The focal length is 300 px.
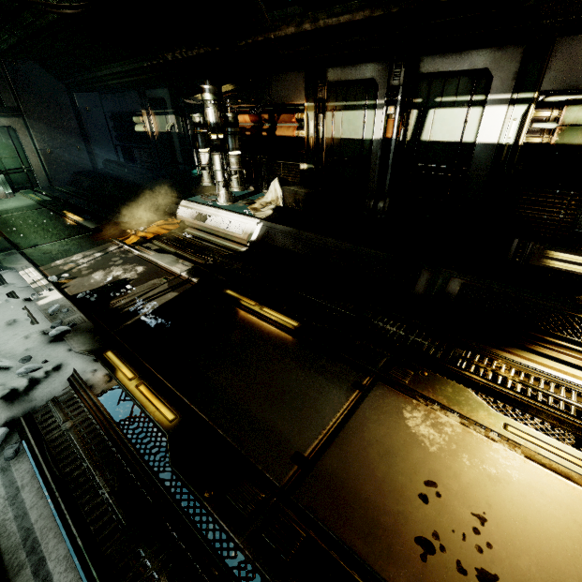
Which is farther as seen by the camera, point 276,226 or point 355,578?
point 276,226

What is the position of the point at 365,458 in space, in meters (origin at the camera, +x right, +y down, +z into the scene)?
(0.58, 1.30, 2.34)

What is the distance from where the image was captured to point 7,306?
14.1 ft

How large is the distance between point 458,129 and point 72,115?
1369cm

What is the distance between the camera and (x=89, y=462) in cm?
235

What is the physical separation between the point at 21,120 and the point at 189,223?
894cm

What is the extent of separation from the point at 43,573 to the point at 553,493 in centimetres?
333

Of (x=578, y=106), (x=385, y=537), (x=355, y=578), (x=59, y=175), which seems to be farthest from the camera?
(x=59, y=175)

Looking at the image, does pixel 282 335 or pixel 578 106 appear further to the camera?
pixel 578 106

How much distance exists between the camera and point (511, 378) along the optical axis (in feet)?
9.74

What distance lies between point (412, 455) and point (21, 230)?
9.46 metres

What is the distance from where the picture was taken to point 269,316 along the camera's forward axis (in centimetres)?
392

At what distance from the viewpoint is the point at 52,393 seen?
9.64 feet

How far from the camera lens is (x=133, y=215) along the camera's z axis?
8.23m

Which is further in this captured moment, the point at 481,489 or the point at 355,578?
the point at 481,489

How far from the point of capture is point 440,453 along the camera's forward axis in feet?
7.76

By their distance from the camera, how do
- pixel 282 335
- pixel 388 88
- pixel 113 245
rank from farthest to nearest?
1. pixel 113 245
2. pixel 388 88
3. pixel 282 335

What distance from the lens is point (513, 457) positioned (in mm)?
2317

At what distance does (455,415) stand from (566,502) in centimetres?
81

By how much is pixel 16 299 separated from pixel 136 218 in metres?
3.74

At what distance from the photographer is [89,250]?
611 cm

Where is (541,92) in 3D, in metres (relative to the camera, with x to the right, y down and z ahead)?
(3.44, -2.73, 4.09)

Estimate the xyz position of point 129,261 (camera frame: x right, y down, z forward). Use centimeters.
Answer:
(-302, -57, 563)
